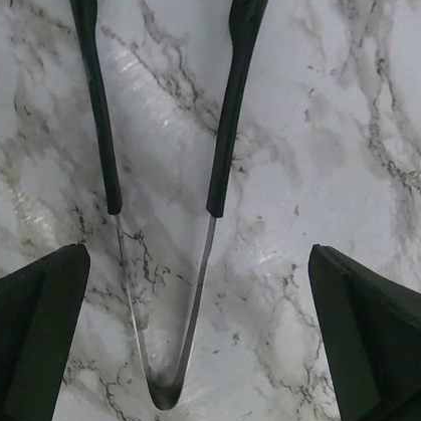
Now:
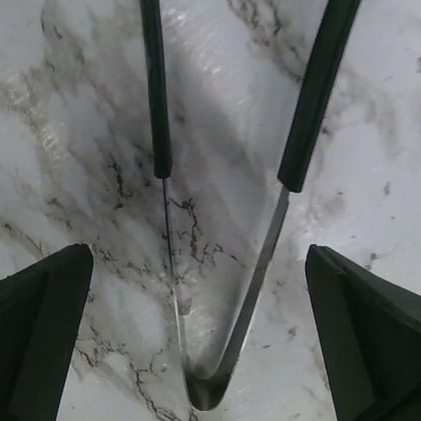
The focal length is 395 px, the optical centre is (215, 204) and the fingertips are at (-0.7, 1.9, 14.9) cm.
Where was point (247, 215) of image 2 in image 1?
[187, 241]
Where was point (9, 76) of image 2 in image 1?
out of view
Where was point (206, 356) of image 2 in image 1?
[165, 365]
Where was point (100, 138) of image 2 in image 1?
[64, 188]
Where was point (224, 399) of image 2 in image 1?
[183, 402]
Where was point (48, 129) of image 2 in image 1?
[22, 184]
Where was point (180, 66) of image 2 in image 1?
[123, 130]
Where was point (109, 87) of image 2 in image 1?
[68, 149]
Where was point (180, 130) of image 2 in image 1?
[127, 177]
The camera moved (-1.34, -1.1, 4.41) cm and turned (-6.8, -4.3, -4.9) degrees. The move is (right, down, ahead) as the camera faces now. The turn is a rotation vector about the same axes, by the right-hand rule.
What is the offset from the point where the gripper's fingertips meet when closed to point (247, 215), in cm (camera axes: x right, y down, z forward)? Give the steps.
Same point in image 1: (187, 241)
Lens distortion: small
Corrected for the turn = (187, 241) rotated by (6.8, 4.3, 4.9) degrees = (216, 193)
Parallax in x = 216 - 247 = -31 px
Pixels from centre = 216 - 215 = 1 px
Depth = (focal length * move right - pixels from centre * move ahead) / parallax = (395 * (-1.34) - 1 * 4.41) / (-31) = (-529.3 - 4.41) / (-31) = -533.71 / (-31) = 17.2 cm
Right of the camera = (x - centre x) * depth / focal length = (247 - 215) * 17.2 / 395 = 1.4 cm
Down from the camera = (y - centre y) * depth / focal length = (215 - 204) * 17.2 / 395 = 0.5 cm
From the fingertips = (right, down, depth) - fingertips = (1.4, 0.5, 17.2) - (-0.7, 1.9, 14.9) = (2.1, -1.4, 2.3) cm
Between the fingers? no
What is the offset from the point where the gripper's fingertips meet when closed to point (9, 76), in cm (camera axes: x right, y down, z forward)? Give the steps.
Same point in image 1: out of view, so can't triangulate
Estimated depth ~ 14.5 cm
Right of the camera = (x - centre x) * depth / focal length = (9 - 215) * 14.5 / 395 = -7.6 cm
Down from the camera = (y - centre y) * depth / focal length = (76 - 204) * 14.5 / 395 = -4.7 cm
From the fingertips = (right, down, depth) - fingertips = (-7.6, -4.7, 14.5) - (-0.7, 1.9, 14.9) = (-6.9, -6.6, -0.4) cm
Between the fingers? no
